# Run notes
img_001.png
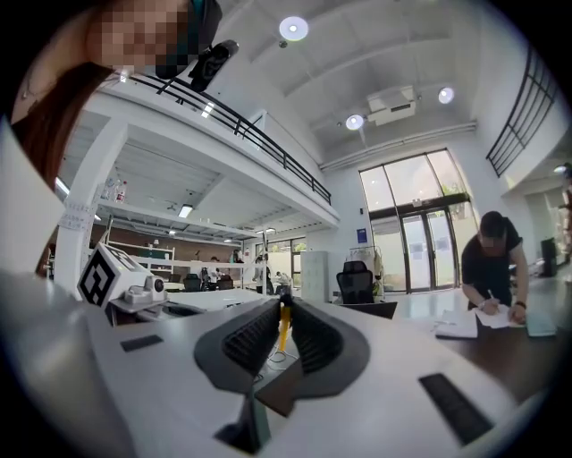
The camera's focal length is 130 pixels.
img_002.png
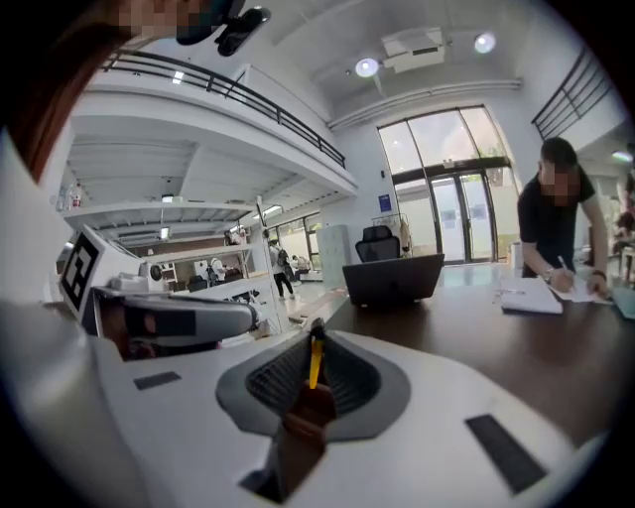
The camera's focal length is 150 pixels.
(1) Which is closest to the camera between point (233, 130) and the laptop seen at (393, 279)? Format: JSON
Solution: {"estimate": "laptop seen at (393, 279)"}
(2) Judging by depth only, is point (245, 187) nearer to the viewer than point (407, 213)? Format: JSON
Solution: {"estimate": true}
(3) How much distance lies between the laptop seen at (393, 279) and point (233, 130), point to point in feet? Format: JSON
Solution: {"estimate_ft": 6.5}
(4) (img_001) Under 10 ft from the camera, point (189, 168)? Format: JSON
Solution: {"estimate": true}
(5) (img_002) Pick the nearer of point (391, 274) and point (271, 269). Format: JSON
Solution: {"estimate": "point (391, 274)"}
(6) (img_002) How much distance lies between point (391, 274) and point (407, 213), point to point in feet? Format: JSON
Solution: {"estimate_ft": 13.1}
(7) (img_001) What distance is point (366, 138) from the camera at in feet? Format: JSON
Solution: {"estimate_ft": 12.7}
